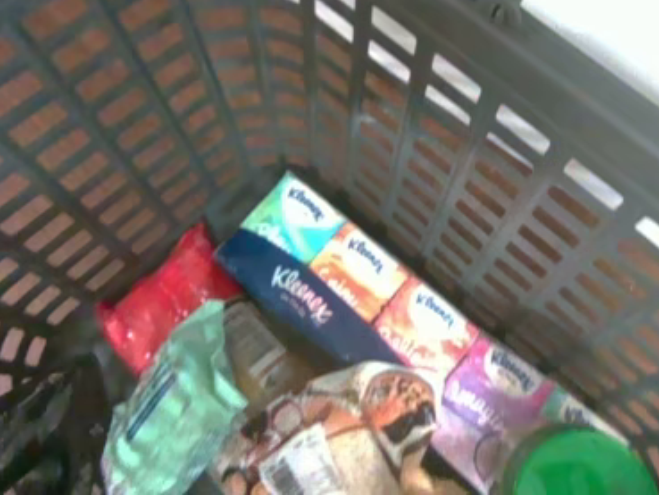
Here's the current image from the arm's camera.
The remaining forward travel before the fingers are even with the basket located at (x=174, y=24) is 23.0 centimeters.
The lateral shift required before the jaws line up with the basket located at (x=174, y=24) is 12.5 centimeters left.
